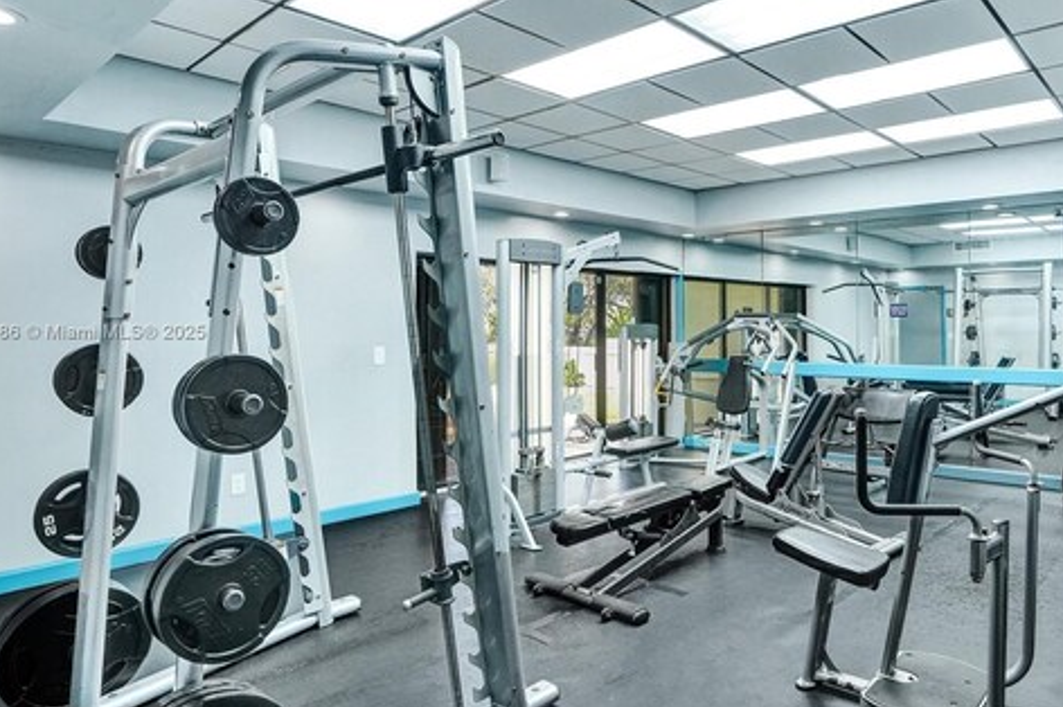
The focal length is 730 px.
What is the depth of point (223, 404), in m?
1.637
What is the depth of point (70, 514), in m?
2.488
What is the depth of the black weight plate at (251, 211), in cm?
168.1
